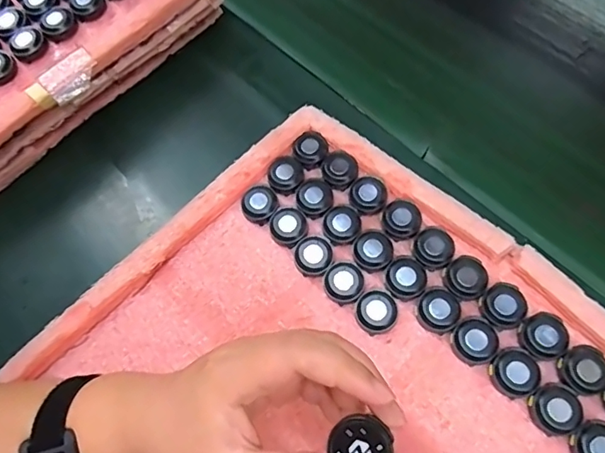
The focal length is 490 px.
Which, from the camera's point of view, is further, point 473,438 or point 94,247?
point 94,247

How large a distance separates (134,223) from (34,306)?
10.5cm

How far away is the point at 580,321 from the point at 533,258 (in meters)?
0.050

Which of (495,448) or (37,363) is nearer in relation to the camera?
(495,448)

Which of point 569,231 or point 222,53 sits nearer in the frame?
point 569,231

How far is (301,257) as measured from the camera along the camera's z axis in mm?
358

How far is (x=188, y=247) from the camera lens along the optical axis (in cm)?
37.8

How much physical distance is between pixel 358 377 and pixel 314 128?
0.817 feet

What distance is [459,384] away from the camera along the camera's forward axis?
1.076 ft

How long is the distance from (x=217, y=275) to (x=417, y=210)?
15.9 centimetres

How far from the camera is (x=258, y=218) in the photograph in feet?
1.238

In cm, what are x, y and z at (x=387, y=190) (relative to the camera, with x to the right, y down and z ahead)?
(6.6, -2.8, 38.0)

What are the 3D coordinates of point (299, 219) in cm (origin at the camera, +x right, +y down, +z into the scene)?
(-0.2, -0.6, 36.8)

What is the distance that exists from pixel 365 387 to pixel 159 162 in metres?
0.336

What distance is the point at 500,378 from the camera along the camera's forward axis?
0.319 m

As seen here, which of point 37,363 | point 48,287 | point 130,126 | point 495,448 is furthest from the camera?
point 130,126

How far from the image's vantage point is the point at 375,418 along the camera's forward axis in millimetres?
224

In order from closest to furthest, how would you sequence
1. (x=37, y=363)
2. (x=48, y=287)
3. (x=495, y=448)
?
(x=495, y=448), (x=37, y=363), (x=48, y=287)

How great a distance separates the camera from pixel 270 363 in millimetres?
208

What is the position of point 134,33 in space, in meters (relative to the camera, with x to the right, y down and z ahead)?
(-0.141, -0.162, 0.405)

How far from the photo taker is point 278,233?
1.203 ft

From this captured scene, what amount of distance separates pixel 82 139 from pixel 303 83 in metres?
0.213

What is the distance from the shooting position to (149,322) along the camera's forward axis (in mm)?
359
